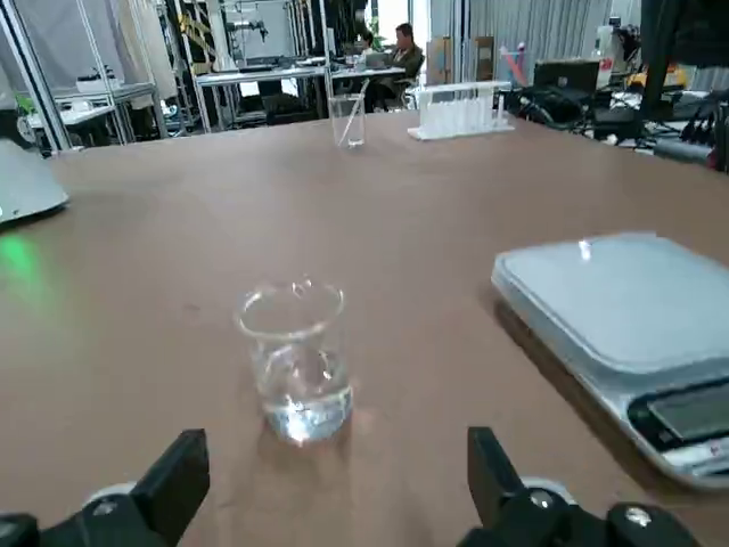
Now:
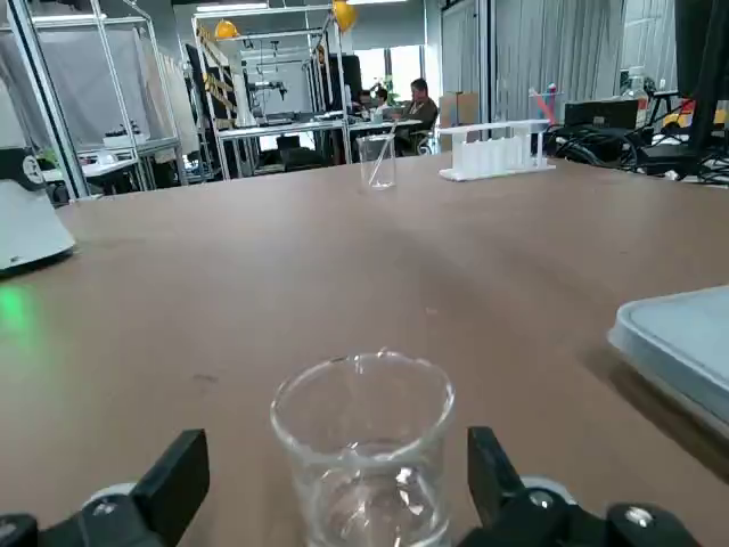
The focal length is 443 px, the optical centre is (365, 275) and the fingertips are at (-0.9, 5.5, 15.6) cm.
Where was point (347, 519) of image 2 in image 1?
[287, 386]
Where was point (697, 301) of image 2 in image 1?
[551, 252]
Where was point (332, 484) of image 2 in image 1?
[278, 366]
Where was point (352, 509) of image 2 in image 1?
[290, 380]
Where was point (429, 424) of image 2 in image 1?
[332, 314]
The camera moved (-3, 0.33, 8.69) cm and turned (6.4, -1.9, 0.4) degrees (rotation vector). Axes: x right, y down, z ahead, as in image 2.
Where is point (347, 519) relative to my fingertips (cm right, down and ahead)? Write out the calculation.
Same point in image 1: (287, 386)
Lens distortion: small
With the camera's turn undone = (287, 386) rotated by (-6.4, 1.9, -0.4) degrees = (301, 440)
Shift in y = 440 − 519 = -79 px
Pixels from centre = 440 − 275 = 165 px
Depth = (focal length × move down − pixels from centre × move ahead) / shift = (443 × 0.33 − 165 × 8.69) / (-79) = (146.19 − 1433.85) / (-79) = -1287.66 / (-79) = 16.3 cm
Right of the camera = (x − centre x) × depth / focal length = (347 − 365) × 16.3 / 443 = -0.7 cm
Down from the camera = (y − centre y) × depth / focal length = (519 − 275) × 16.3 / 443 = 9.0 cm
From the fingertips = (right, down, depth) − fingertips = (-0.7, 9.0, 16.3) − (-0.9, 5.5, 15.6) = (0.2, 3.5, 0.7) cm
Is that point where the fingertips would close? no
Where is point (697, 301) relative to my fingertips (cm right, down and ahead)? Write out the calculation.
Same point in image 1: (551, 252)
Lens distortion: small
With the camera's turn undone = (551, 252) rotated by (-6.4, 1.9, -0.4) degrees = (569, 300)
Shift in x = 569 − 697 = -128 px
Pixels from centre = 569 − 365 = 204 px
Depth = (focal length × move right − pixels from centre × move ahead) / shift = (443 × (-3) − 204 × 8.69) / (-128) = (-1329 − 1772.76) / (-128) = -3101.76 / (-128) = 24.2 cm
Right of the camera ≈ 18.4 cm
Down from the camera ≈ 1.4 cm
From the fingertips = (right, down, depth) − fingertips = (18.4, 1.4, 24.2) − (-0.9, 5.5, 15.6) = (19.3, -4.1, 8.6) cm
Is that point where the fingertips would close? no
